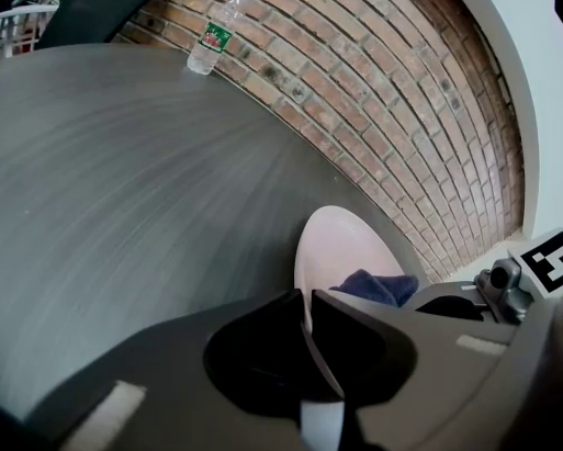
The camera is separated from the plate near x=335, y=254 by 192 millimeters.
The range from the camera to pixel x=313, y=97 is 379 millimeters.
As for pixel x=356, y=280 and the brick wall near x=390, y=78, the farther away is the brick wall near x=390, y=78.
